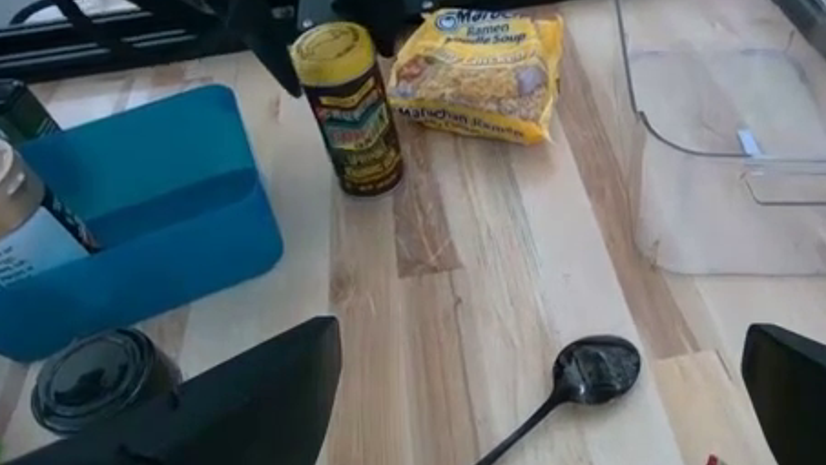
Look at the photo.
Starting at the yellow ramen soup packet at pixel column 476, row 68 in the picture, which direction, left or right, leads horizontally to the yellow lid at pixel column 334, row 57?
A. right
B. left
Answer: B.
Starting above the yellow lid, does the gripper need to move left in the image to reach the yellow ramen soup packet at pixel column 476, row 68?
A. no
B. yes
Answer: A.
